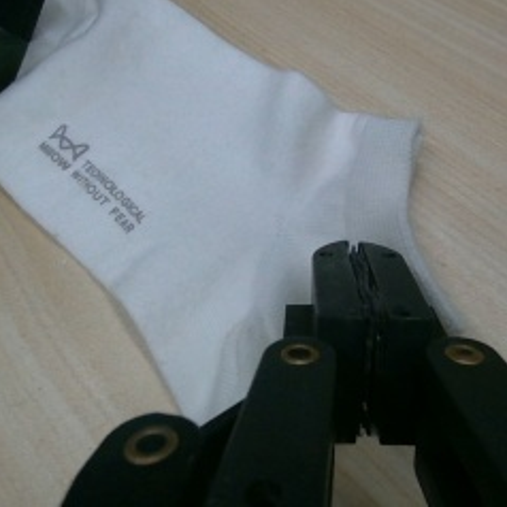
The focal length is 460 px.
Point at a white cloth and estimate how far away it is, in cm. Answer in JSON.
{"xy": [173, 150], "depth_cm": 13.8}
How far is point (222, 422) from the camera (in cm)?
6.4
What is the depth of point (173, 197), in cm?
13.2
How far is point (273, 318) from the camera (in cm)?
9.5
